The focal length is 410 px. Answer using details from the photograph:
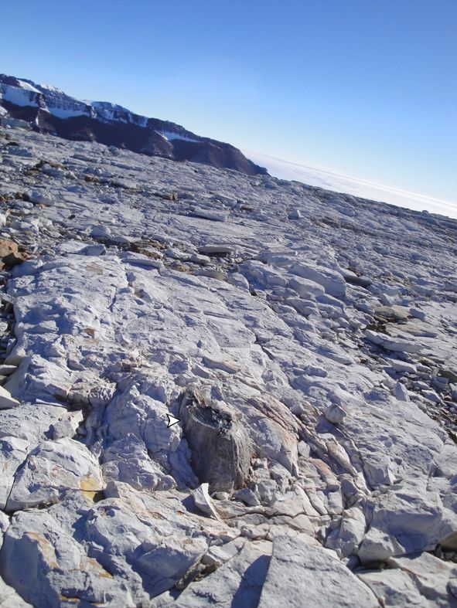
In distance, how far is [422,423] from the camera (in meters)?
3.45

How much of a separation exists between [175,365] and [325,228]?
8629 mm

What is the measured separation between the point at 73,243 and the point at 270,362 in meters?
3.32

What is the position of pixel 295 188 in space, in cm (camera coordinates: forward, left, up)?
(1761, -285, 494)

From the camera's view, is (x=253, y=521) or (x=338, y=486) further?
(x=338, y=486)

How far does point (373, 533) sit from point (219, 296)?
3208 mm

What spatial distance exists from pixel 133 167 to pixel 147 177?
177cm

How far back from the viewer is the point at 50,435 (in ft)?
7.75

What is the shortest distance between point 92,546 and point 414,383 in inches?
135

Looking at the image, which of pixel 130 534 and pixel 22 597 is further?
pixel 130 534

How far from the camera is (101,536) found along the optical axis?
181cm

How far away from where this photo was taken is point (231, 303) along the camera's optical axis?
15.9ft

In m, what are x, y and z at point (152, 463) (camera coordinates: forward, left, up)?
(2.40, 0.44, -0.94)

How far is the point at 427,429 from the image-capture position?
3365 millimetres

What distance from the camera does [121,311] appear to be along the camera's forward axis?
3879mm

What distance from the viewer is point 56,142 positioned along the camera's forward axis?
15961 millimetres

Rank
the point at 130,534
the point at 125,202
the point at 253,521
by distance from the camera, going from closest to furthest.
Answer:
the point at 130,534 → the point at 253,521 → the point at 125,202

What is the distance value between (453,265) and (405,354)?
6755mm

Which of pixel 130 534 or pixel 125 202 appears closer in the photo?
pixel 130 534

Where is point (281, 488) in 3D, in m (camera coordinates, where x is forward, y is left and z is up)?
(2.47, -0.32, -1.11)

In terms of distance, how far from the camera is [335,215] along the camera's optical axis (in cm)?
1360

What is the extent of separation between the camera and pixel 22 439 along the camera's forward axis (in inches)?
87.7

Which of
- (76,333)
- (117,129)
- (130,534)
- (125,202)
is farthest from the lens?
(117,129)
